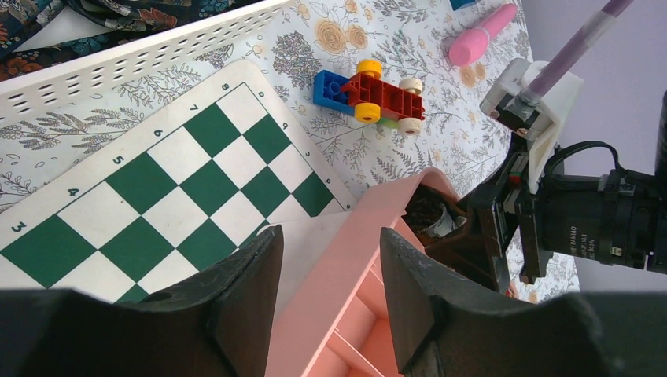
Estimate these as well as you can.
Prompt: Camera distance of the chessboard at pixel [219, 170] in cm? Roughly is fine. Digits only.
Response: 30

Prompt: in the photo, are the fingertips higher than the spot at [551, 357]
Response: Yes

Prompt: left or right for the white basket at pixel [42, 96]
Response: left

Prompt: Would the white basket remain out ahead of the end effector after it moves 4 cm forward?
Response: Yes

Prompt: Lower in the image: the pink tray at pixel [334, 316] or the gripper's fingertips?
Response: The pink tray at pixel [334, 316]

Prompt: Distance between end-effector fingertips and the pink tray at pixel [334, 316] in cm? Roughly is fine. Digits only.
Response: 12

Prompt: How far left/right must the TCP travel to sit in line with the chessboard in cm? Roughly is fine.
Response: left: 10

